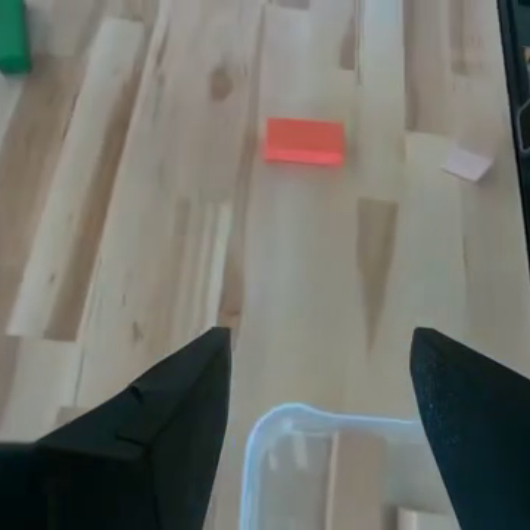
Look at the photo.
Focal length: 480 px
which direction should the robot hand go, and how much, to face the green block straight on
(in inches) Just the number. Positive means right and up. [-9.1, 4.3]
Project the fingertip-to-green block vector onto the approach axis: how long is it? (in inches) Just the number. 12.6
